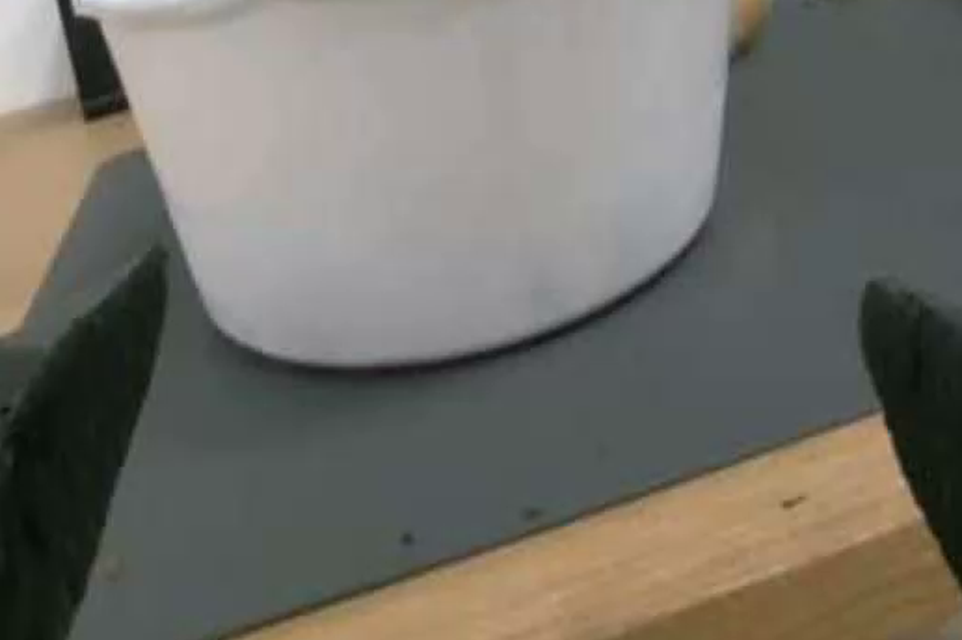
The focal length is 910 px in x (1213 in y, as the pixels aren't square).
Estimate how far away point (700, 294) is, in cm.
27.5
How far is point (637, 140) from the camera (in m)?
0.253
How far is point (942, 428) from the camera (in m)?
0.106
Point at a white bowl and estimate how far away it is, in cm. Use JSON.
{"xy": [432, 95], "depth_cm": 22.4}
